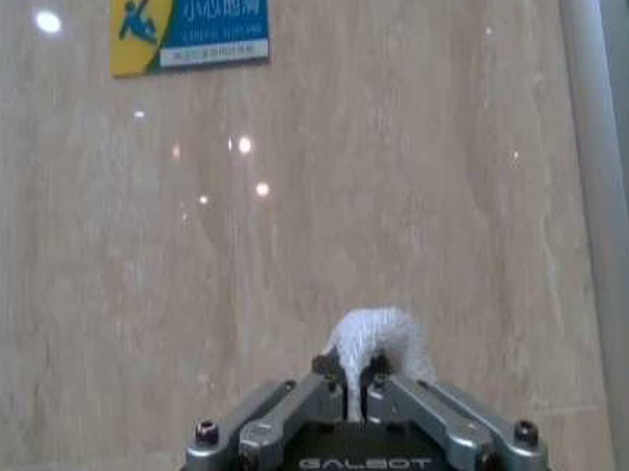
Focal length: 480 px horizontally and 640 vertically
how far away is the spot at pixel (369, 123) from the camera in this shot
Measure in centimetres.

approximately 36.7 centimetres

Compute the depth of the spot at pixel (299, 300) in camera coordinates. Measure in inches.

approximately 14.0 inches

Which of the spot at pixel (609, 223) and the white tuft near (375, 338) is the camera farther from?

the spot at pixel (609, 223)

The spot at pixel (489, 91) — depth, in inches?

approximately 14.4 inches

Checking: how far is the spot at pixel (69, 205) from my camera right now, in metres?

approximately 0.367 metres

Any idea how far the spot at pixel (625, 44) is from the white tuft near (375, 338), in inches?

approximately 11.7 inches

